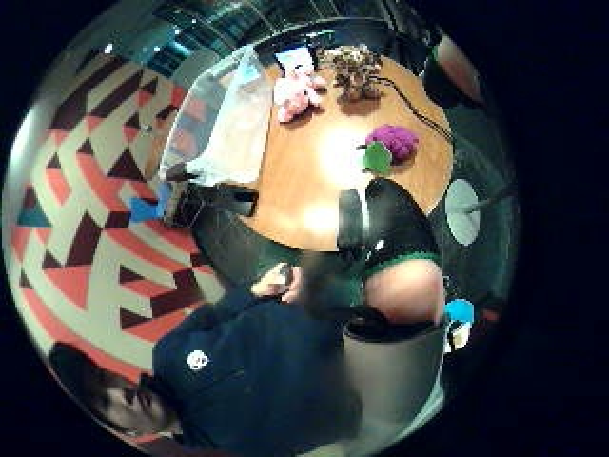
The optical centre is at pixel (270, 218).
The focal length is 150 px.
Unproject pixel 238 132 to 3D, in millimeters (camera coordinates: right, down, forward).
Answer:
(-70, -194, 298)

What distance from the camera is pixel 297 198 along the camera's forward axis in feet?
1.100

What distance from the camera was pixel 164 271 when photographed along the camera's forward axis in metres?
1.342

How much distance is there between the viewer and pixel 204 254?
202.0 cm

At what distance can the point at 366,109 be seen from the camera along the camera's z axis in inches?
10.40

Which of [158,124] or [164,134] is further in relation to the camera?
[158,124]

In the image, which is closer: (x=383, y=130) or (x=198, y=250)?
(x=383, y=130)

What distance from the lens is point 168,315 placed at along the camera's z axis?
2.918 ft

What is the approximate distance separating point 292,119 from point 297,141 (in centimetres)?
8.3

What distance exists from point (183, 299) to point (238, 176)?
1.378 metres

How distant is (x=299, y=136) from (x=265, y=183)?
15.6 centimetres

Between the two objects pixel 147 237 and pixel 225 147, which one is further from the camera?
pixel 147 237

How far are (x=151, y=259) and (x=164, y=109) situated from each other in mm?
2188

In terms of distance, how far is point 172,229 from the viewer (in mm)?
2024

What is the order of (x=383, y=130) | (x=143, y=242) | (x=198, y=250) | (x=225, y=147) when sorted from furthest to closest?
1. (x=198, y=250)
2. (x=143, y=242)
3. (x=225, y=147)
4. (x=383, y=130)

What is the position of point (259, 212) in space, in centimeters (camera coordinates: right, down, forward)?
(-2.6, -1.7, 38.6)

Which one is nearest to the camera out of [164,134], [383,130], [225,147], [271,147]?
[383,130]

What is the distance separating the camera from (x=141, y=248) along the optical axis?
1366 mm

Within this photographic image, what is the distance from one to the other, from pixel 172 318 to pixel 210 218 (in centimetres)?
139.5

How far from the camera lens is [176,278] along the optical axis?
52.95 inches

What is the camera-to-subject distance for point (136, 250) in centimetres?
128.7

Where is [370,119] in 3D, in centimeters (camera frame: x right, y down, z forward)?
(23.4, -23.4, 25.9)

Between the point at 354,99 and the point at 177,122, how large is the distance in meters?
0.544
